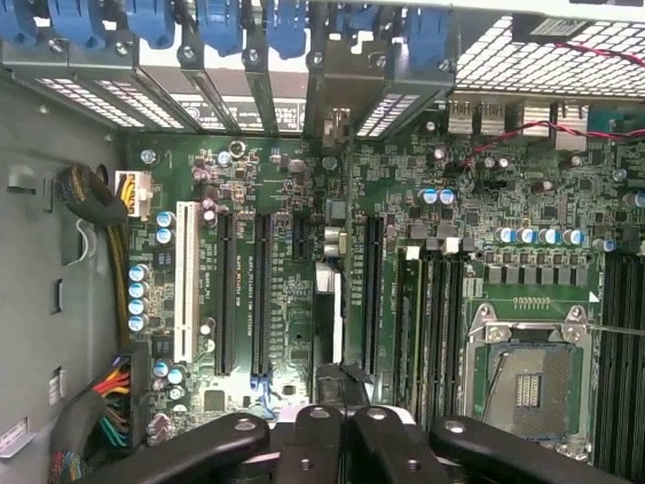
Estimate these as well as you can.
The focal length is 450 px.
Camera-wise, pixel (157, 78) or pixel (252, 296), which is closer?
pixel (157, 78)
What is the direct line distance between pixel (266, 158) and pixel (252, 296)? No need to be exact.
0.08 meters
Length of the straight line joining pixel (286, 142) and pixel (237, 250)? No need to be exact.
0.07 meters
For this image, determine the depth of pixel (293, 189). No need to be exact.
0.25 meters
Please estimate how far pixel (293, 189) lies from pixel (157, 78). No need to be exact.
0.11 meters
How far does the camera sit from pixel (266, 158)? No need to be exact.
0.25 meters
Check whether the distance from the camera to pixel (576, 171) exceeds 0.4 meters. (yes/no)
no
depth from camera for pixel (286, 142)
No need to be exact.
0.25 meters
